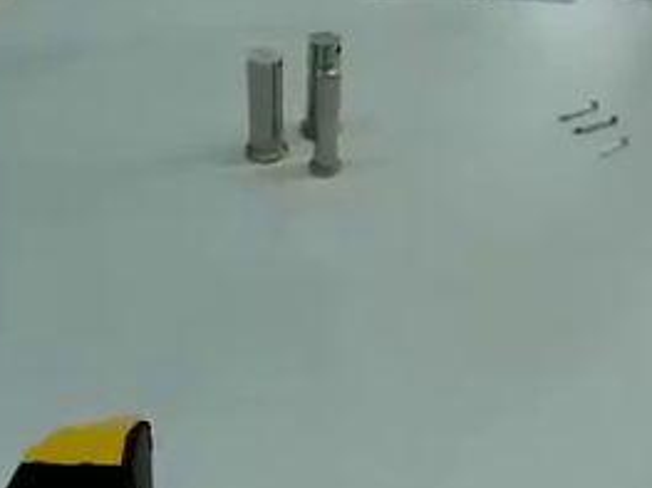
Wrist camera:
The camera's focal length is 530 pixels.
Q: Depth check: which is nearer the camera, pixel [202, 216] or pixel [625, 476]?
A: Pixel [625, 476]
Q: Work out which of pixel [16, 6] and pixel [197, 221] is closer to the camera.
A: Pixel [197, 221]
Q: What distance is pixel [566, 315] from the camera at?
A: ~233 mm
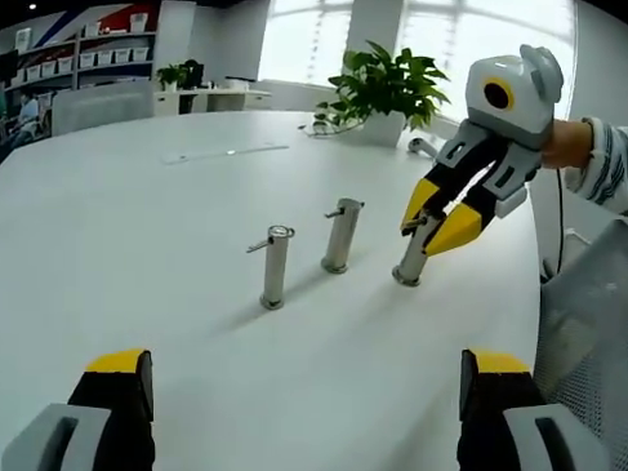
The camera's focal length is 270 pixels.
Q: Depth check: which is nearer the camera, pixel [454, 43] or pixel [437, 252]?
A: Pixel [437, 252]
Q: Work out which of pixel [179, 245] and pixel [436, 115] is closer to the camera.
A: Pixel [179, 245]
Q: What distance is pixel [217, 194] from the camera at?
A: ~344 mm
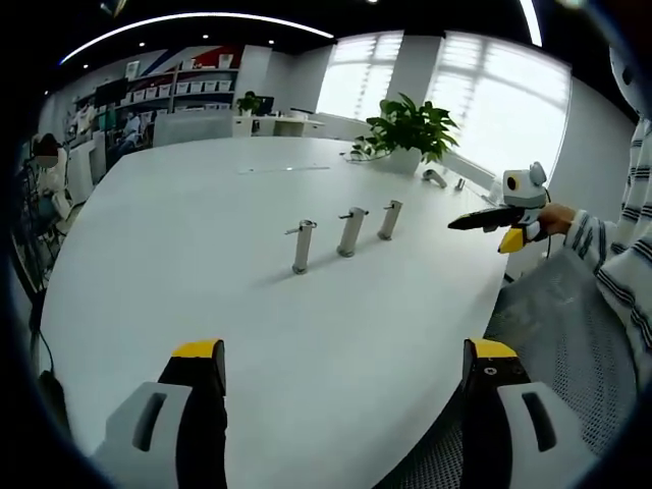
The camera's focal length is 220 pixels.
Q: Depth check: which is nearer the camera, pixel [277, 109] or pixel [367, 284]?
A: Pixel [367, 284]
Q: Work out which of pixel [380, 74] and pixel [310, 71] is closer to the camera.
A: Pixel [380, 74]
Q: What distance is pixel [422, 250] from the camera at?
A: ~358 mm
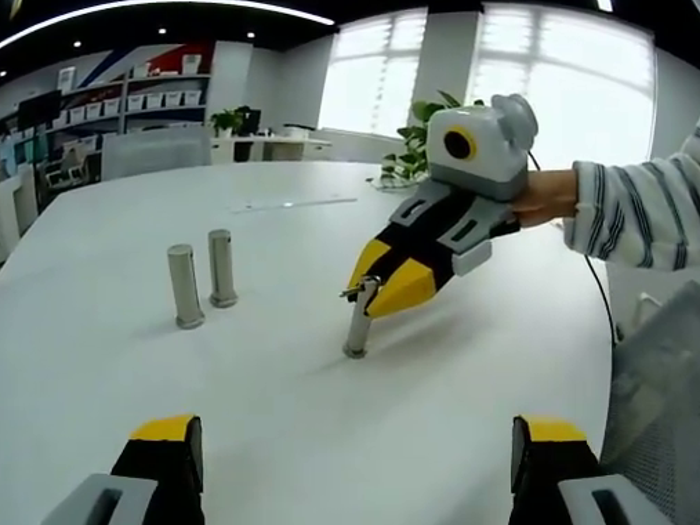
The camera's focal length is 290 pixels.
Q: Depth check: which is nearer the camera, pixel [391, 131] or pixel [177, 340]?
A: Pixel [177, 340]
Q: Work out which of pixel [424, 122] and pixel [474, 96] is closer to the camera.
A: Pixel [424, 122]
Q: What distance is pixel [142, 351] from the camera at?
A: ~171 mm
